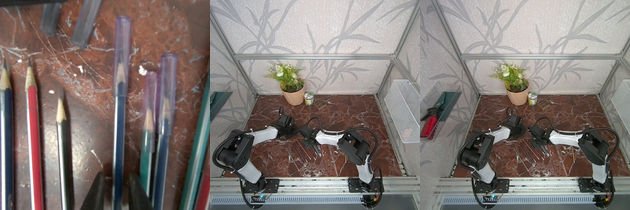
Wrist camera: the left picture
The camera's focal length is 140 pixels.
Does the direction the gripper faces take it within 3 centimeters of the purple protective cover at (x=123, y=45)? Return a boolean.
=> False
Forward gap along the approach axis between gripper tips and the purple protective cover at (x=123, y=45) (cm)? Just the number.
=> 3.2
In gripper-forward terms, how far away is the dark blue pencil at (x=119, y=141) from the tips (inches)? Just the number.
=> 0.3
